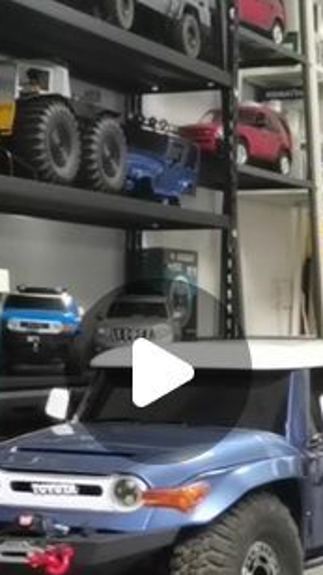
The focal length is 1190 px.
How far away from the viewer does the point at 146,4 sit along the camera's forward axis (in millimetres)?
4188

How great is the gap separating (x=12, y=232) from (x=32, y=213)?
0.10m

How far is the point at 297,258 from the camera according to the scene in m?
6.60

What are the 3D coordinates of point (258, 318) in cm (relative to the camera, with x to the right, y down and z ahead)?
(51, 16, 623)

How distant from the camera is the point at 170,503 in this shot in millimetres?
1249

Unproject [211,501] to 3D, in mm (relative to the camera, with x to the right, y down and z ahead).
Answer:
(54, 230, 1269)

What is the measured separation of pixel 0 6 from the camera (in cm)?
348

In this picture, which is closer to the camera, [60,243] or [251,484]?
[251,484]

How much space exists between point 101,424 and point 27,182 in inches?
77.4

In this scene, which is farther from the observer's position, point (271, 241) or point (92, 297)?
point (271, 241)

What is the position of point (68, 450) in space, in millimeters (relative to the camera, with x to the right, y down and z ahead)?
(-106, 186, 1348)

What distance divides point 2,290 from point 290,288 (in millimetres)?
3836

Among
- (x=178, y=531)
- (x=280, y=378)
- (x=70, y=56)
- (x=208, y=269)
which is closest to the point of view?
(x=178, y=531)

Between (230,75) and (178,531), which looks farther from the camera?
(230,75)

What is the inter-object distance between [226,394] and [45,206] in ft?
8.32

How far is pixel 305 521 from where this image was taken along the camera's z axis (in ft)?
4.77

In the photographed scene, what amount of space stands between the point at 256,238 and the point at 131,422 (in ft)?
15.5

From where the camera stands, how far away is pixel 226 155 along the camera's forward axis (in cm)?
471

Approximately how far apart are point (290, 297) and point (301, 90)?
116 cm

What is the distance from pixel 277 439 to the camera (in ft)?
4.66

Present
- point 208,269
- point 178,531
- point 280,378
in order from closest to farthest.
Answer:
point 178,531 → point 280,378 → point 208,269

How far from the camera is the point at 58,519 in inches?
50.1

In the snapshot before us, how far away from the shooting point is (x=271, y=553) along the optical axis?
1.35 metres
